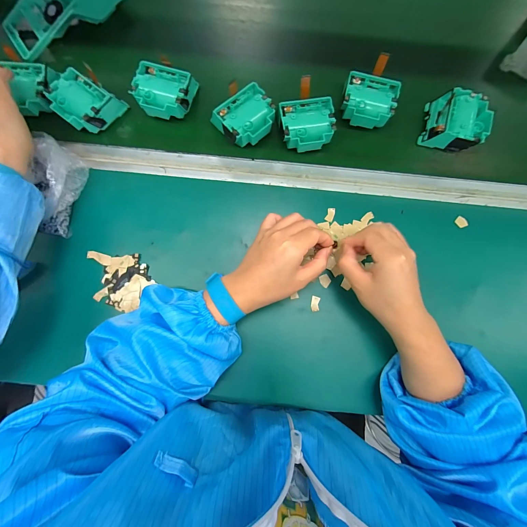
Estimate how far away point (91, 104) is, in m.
0.377
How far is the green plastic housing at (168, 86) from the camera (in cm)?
39.6
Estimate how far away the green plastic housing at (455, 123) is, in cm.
39.7
